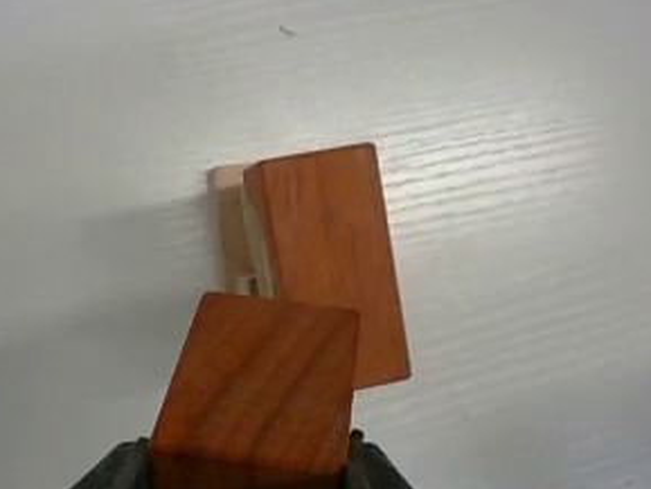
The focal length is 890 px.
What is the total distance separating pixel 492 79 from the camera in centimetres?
33.3

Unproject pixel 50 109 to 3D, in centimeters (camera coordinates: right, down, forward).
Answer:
(-9.3, -4.5, 30.2)

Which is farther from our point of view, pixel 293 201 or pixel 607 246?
pixel 607 246

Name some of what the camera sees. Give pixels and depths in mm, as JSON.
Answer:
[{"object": "reddish-brown block", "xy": [257, 406], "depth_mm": 138}]

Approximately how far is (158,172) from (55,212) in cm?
3.8

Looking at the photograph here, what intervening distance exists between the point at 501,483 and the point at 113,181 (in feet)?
0.598

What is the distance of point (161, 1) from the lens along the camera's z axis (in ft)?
1.017

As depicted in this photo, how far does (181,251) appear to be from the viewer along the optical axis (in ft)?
1.017

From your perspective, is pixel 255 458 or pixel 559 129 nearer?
pixel 255 458

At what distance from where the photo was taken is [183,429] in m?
0.133

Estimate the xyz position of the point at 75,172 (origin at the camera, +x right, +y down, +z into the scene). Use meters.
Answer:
(-0.086, -0.024, 0.304)

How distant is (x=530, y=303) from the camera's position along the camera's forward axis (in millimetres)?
336

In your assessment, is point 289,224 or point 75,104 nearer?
point 289,224

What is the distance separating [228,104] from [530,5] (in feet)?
0.384

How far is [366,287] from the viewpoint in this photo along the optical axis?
219 millimetres

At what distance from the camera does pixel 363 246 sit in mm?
219

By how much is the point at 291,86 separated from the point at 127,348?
0.356ft

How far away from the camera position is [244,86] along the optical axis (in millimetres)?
315
